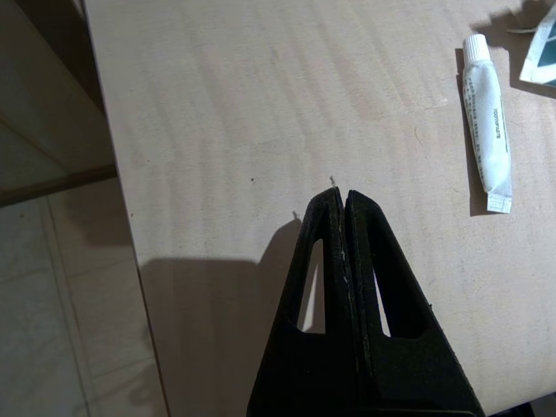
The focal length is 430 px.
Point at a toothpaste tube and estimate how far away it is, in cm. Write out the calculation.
Position in the image: (488, 129)
Opposite edges: (472, 35), (501, 213)
Span in the image = sqrt((501 - 472)**2 + (213 - 35)**2) = 180 px
True span ~ 7.5 cm
Distance from the camera = focal length * true span / span in the image = 430 * 7.5 / 180 = 17.9 cm
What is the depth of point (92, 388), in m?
0.873
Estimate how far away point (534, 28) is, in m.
0.191
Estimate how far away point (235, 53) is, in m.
0.170
